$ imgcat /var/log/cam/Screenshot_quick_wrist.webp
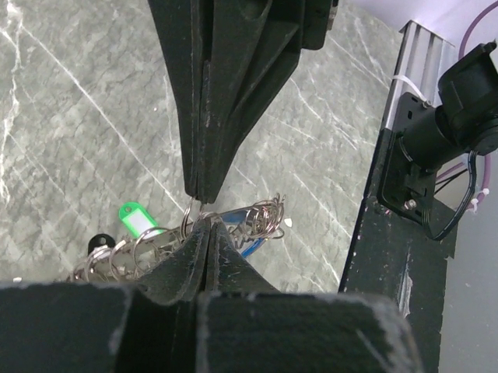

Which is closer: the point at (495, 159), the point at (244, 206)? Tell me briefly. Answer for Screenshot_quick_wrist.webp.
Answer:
That's the point at (244, 206).
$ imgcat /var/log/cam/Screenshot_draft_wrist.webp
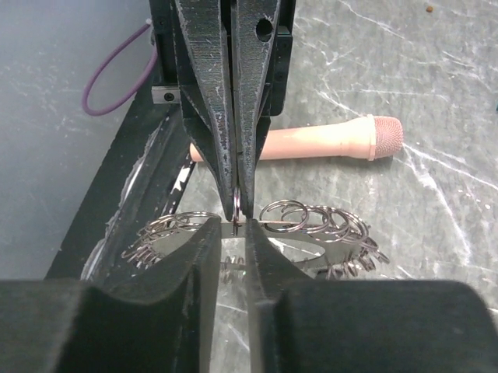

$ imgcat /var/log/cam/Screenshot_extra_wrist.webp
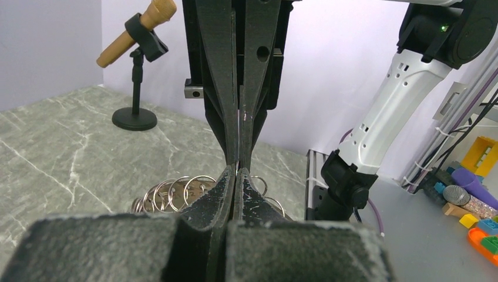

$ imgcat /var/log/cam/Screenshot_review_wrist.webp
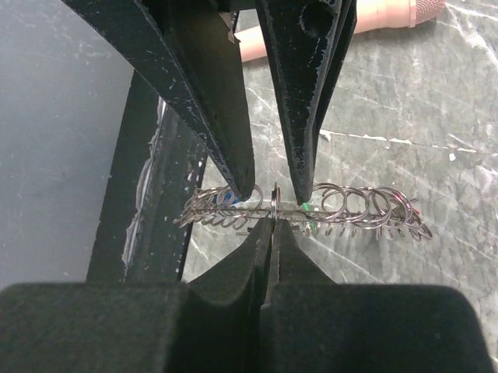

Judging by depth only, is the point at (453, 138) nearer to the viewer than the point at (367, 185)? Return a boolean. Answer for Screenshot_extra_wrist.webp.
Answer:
False
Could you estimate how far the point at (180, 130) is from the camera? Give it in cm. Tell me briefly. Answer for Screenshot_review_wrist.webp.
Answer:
Around 40.4 centimetres.
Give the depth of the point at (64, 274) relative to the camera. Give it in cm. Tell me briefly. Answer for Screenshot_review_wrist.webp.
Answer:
The point at (64, 274) sits about 43.2 centimetres away.
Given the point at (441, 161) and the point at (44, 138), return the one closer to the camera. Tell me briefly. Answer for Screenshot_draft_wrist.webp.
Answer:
The point at (441, 161), by the look of it.
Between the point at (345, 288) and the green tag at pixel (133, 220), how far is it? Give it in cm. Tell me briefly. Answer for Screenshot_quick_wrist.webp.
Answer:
Estimated: 21.6 centimetres.
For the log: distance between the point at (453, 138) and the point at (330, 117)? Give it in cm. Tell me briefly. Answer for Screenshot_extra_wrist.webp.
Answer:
Roughly 31.0 centimetres.
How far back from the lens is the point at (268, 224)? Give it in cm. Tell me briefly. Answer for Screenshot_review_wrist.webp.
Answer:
13.3 centimetres.
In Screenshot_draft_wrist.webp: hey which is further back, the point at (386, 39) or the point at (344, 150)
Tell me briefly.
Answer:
The point at (386, 39).
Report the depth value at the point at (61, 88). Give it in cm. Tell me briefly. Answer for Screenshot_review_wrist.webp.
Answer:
I'd estimate 47.1 centimetres.
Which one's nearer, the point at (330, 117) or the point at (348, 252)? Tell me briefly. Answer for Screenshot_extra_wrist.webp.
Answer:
The nearer one is the point at (348, 252).
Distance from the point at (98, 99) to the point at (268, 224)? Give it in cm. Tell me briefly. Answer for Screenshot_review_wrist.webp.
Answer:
About 39.2 centimetres, straight-line.
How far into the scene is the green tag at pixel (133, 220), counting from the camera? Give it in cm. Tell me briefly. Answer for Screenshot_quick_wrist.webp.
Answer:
About 28.8 centimetres.
